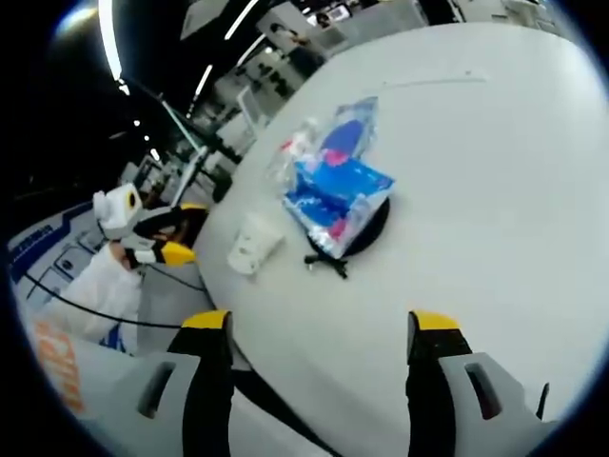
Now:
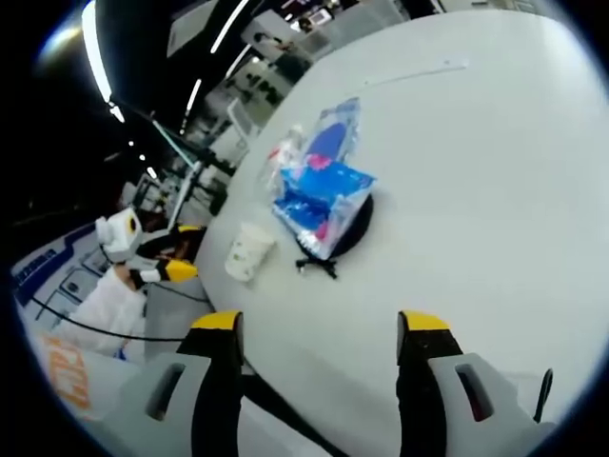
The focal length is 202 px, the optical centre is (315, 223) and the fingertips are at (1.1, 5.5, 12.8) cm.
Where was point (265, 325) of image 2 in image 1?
[266, 321]
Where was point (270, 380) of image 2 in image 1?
[267, 377]
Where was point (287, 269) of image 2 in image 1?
[295, 265]
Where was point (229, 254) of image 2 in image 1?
[234, 246]
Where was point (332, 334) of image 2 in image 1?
[338, 336]
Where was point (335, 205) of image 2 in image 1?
[354, 204]
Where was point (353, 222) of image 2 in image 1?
[369, 223]
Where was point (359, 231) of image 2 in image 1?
[374, 232]
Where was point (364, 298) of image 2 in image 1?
[375, 301]
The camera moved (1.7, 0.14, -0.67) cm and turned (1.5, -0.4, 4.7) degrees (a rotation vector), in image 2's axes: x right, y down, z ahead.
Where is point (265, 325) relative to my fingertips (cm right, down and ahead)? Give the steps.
Same point in image 1: (266, 321)
Lens distortion: too large to triangulate
Estimated depth ≈ 25.5 cm
Right of the camera ≈ -7.2 cm
Down from the camera ≈ 14.5 cm
Offset = (right, down, depth) − fingertips = (-7.2, 14.5, 25.5) − (1.1, 5.5, 12.8) = (-8.3, 9.0, 12.7) cm
Between the fingers? no
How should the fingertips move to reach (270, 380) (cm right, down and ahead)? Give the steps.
Same point in image 1: (267, 377)
Lens distortion: too large to triangulate
Estimated depth ≈ 20.1 cm
Right of the camera ≈ -5.9 cm
Down from the camera ≈ 20.7 cm
Offset = (right, down, depth) − fingertips = (-5.9, 20.7, 20.1) − (1.1, 5.5, 12.8) = (-7.0, 15.2, 7.3) cm
Between the fingers? no
